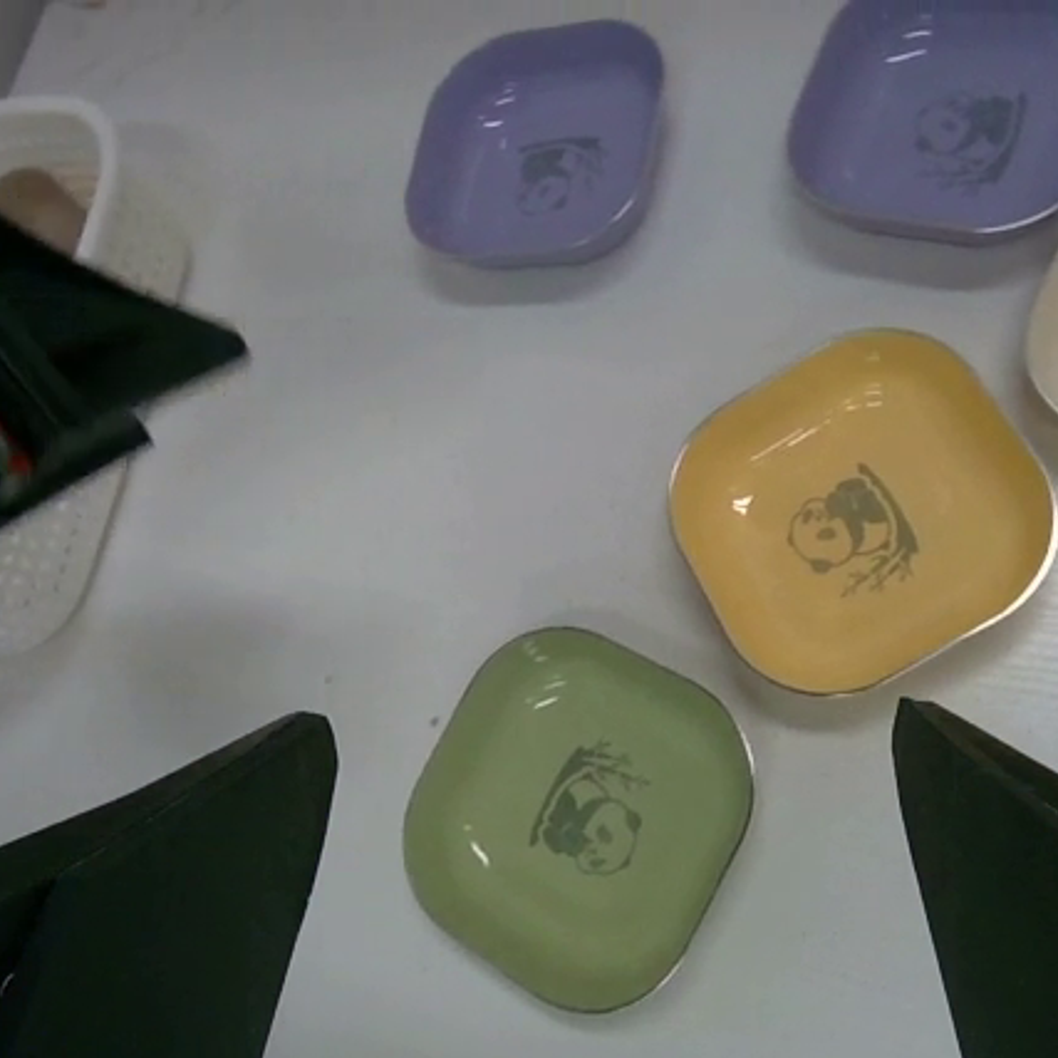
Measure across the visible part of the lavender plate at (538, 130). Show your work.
Physical size ~ 13.3 cm
Edges: (419, 143), (655, 143)
Size in the image = 655 - 419 = 236 px
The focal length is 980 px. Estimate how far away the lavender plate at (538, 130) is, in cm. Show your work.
Distance = focal length * physical size / size in the image = 980 * 13.3 / 236 = 55.2 cm
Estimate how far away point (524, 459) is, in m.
0.503
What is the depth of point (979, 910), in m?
0.112
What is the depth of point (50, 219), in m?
0.619
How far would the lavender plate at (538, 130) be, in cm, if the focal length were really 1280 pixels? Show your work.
Distance = focal length * physical size / size in the image = 1280 * 13.3 / 236 = 72.1 cm
